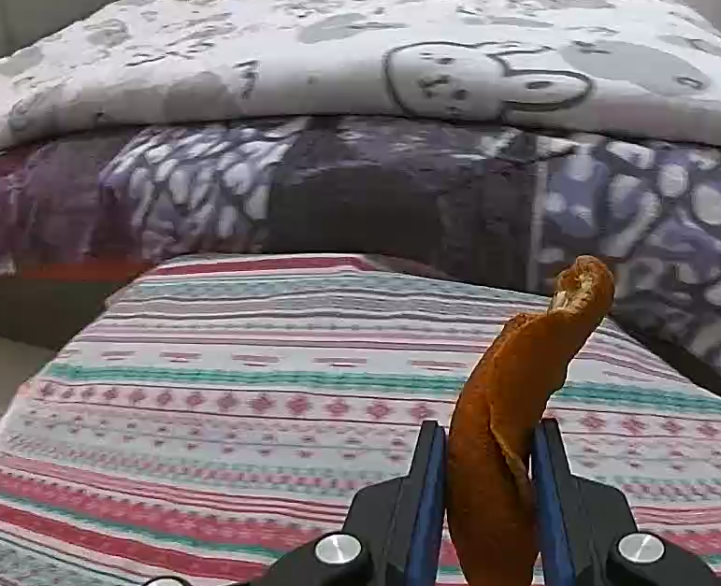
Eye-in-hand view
From where the picture was taken, point <131, 40> is about 59.3 inches away.
Of the pair point <526, 390> and point <332, 474>, the one farther out is point <332, 474>.
In the real scene, point <403, 532> and point <332, 474> are separated by 10.8 inches, point to point.
The camera's distance to point <403, 532> comes out to 3.3 inches.
The image puts point <471, 536> at a depth of 4.2 inches.
